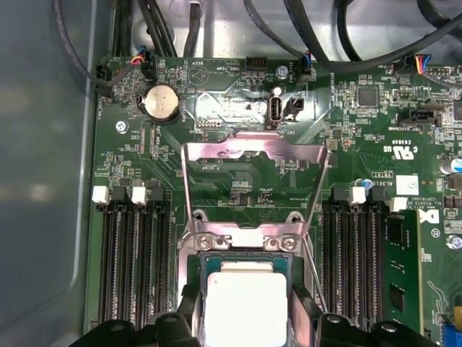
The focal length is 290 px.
the chip at (366,94) measured width: 0.4in
the chip at (366,94) camera distance: 6.7in
